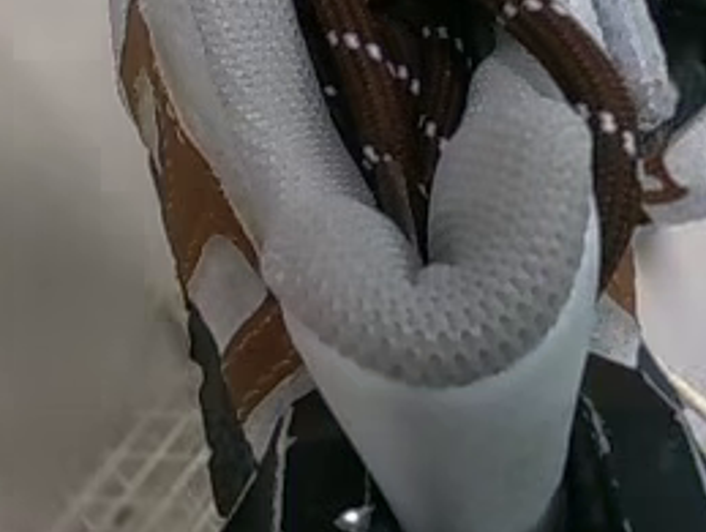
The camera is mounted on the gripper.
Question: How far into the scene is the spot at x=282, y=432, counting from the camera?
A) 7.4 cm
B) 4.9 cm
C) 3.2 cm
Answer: A)

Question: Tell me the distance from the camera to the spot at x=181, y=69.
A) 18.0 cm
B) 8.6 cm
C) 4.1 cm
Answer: B)

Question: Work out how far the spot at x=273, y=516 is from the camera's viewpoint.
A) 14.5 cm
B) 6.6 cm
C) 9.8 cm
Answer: B)

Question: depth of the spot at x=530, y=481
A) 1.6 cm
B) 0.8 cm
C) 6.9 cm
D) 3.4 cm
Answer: C)

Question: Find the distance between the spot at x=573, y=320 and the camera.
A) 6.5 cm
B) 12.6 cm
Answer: A)

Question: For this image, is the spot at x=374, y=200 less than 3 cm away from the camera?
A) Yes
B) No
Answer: B)

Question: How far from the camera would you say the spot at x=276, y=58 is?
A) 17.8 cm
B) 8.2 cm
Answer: B)

